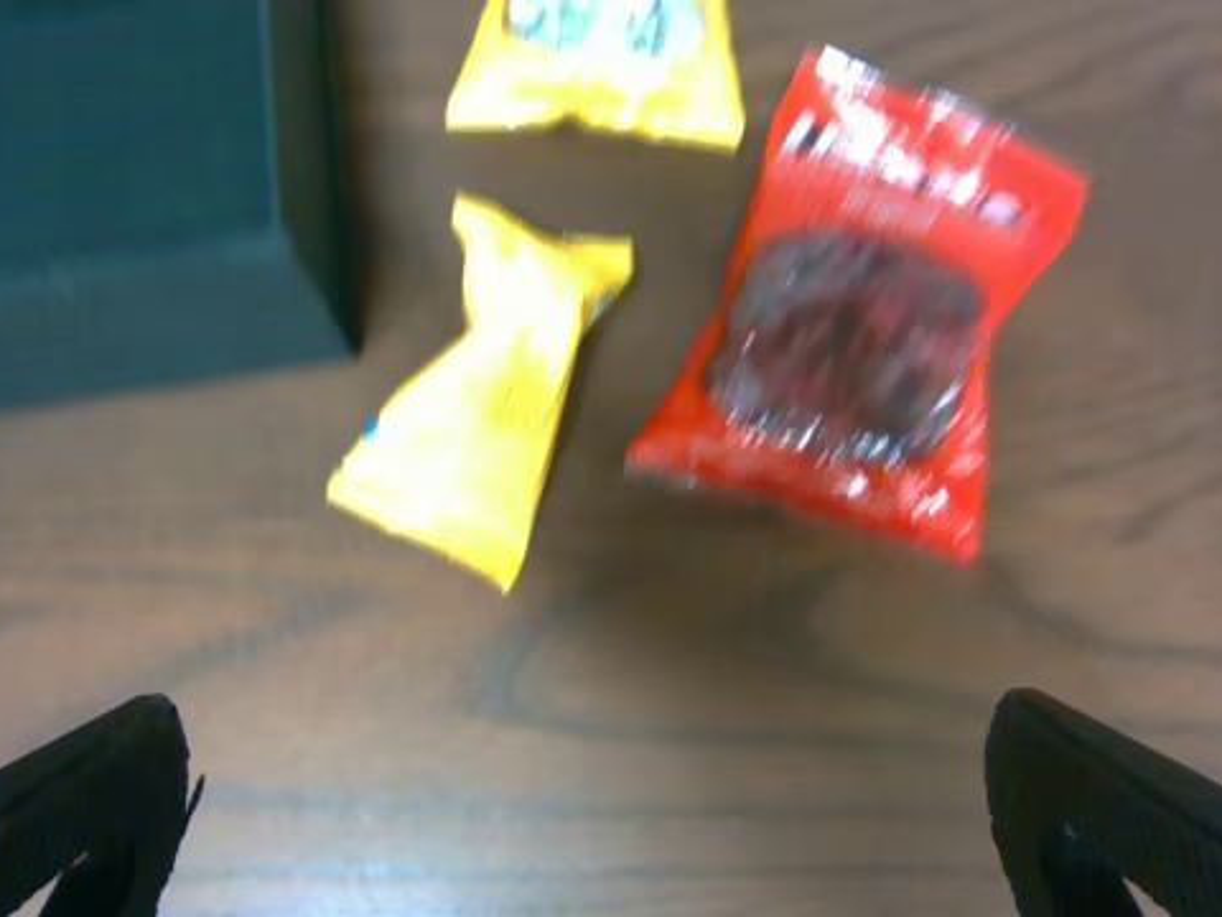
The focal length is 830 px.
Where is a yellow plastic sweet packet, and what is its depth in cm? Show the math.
Location: (444, 469)
Endpoints: (418, 540), (551, 240)
Size in pixels = sqrt((551 - 418)^2 + (540 - 240)^2) = 328 px
Physical size: about 10.6 cm
Distance from the camera = focal length * physical size / size in pixels = 830 * 10.6 / 328 = 26.8 cm
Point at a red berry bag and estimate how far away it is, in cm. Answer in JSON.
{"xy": [915, 215], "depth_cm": 28.2}
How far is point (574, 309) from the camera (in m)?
0.27
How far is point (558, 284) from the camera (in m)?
0.27
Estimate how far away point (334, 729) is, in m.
0.26
